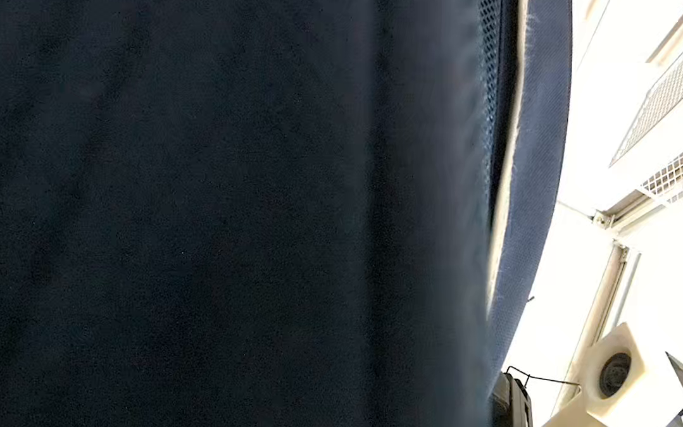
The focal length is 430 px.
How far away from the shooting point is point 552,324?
29.71 inches

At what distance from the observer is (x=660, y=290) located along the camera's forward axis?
696mm

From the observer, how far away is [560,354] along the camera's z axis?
2.432 ft

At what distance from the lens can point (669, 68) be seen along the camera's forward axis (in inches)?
13.10

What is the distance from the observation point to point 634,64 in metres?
0.39

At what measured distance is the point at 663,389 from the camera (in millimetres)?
123

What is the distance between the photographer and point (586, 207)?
76.1 centimetres

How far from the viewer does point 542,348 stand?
75.2 cm
